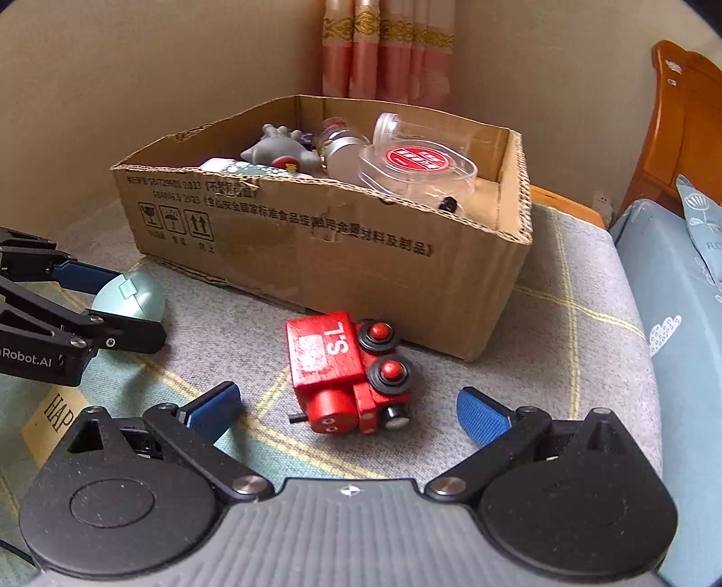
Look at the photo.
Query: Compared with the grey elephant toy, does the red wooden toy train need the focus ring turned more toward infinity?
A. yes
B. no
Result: B
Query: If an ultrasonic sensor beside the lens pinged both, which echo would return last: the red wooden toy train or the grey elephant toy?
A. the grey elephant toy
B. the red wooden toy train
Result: A
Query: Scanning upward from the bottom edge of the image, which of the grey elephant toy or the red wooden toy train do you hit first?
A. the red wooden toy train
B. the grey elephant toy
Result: A
